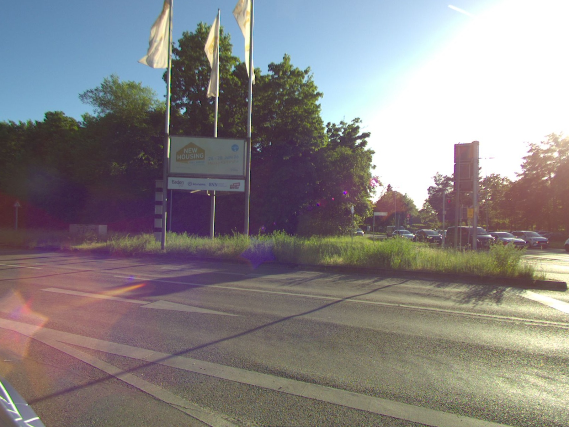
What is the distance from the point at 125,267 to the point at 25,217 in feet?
129

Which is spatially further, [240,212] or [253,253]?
[240,212]

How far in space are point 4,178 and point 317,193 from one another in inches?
1448

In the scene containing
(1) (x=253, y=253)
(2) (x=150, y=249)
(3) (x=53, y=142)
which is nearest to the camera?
(1) (x=253, y=253)

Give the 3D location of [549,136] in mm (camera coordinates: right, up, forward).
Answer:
(50116, 14212, 67022)

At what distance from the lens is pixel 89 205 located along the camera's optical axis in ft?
136

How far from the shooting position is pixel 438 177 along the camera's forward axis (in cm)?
7334

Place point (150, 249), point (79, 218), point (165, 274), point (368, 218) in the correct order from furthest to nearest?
point (79, 218)
point (368, 218)
point (150, 249)
point (165, 274)

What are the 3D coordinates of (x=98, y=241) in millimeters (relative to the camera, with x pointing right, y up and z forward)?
(-9303, -1356, 17755)

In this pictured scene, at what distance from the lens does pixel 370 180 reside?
111 ft

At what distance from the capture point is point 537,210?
7589 centimetres

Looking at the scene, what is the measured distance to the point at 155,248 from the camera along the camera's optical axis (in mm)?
13966

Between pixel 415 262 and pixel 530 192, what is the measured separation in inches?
3129

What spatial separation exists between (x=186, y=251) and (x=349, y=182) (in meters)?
22.9

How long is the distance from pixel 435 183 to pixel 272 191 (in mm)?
54882

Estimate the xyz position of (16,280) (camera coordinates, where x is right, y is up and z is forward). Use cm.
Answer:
(-659, -160, 871)

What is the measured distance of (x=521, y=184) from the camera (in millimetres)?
76593

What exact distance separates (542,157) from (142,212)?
73.3m

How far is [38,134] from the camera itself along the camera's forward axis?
172ft

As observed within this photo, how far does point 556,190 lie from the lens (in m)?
65.2

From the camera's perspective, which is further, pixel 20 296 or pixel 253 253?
pixel 253 253

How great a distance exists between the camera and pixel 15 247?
657 inches

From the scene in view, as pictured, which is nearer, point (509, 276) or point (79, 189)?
point (509, 276)
